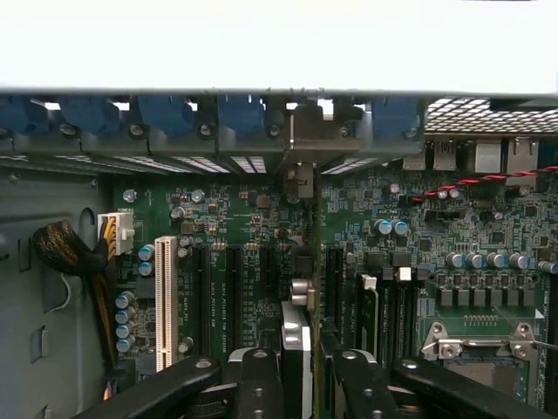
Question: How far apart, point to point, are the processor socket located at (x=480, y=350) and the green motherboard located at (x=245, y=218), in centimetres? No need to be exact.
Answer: 17 cm.

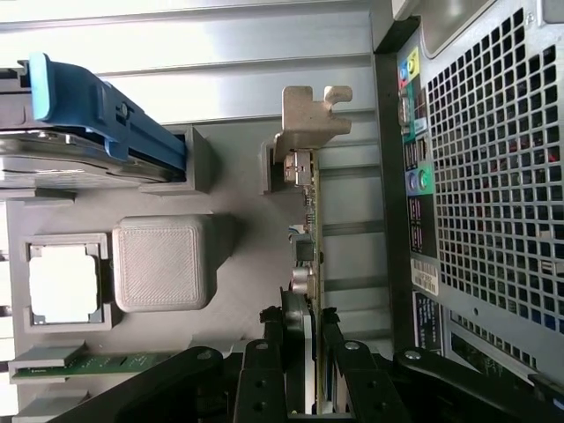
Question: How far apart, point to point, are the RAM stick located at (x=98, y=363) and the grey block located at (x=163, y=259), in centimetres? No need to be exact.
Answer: 17 cm.

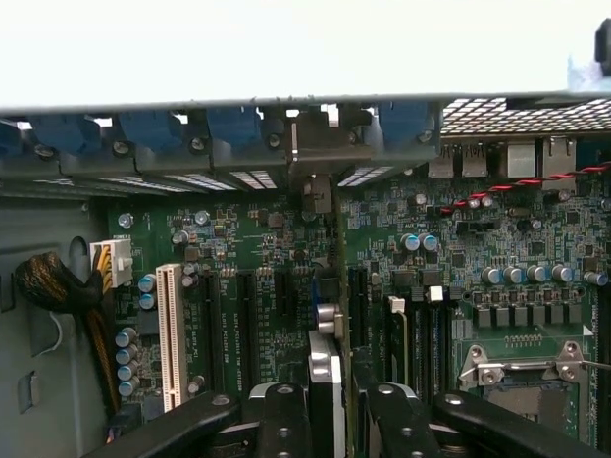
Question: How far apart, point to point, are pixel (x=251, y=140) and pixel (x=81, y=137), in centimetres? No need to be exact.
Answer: 4 cm.

